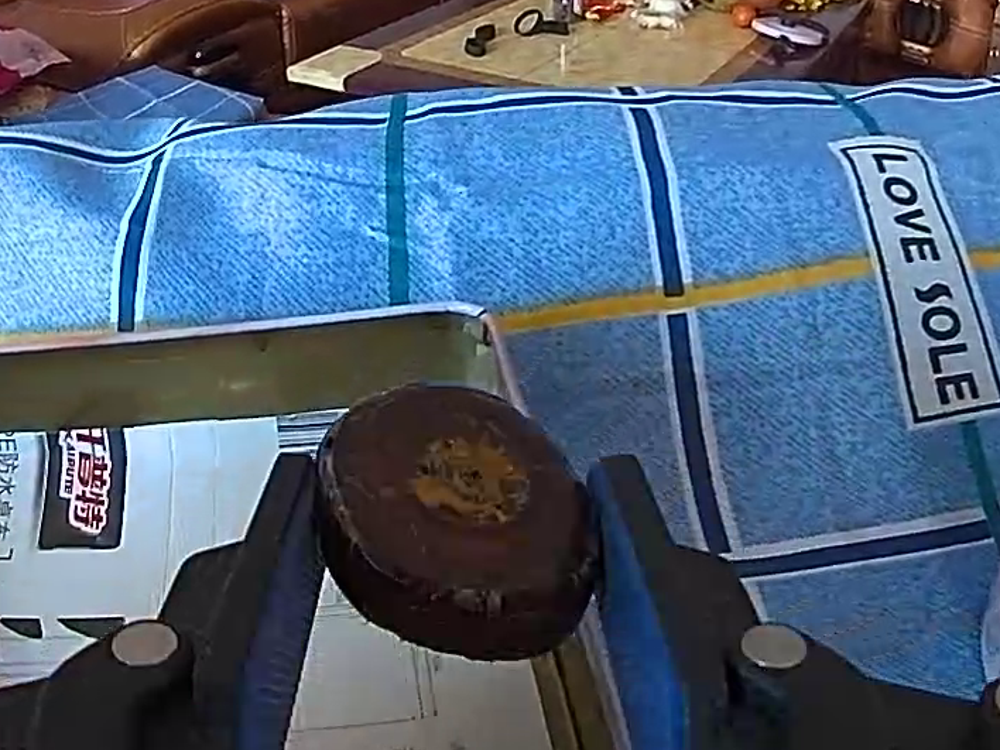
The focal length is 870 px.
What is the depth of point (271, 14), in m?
2.06
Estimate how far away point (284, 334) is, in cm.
20.9
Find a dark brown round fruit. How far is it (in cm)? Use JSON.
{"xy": [458, 533], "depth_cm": 10.5}
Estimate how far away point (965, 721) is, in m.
0.06
